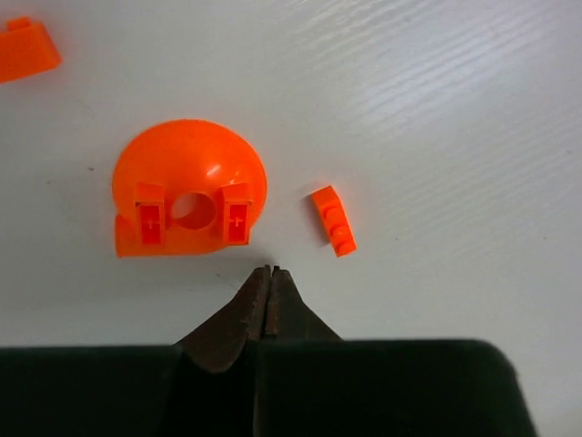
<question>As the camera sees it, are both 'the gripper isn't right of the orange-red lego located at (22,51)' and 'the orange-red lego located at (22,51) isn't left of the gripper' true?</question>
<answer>No.</answer>
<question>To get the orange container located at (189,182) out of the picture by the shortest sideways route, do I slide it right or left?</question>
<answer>Left.</answer>
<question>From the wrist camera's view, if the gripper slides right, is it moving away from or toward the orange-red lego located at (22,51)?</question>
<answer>Away from.</answer>
